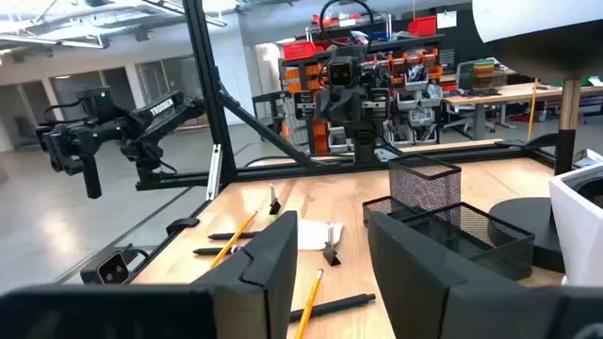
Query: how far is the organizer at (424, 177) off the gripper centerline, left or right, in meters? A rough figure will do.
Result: Right: 0.15 m.
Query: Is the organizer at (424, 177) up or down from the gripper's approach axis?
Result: Down.
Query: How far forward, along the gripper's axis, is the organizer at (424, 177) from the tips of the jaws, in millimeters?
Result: 278 mm.
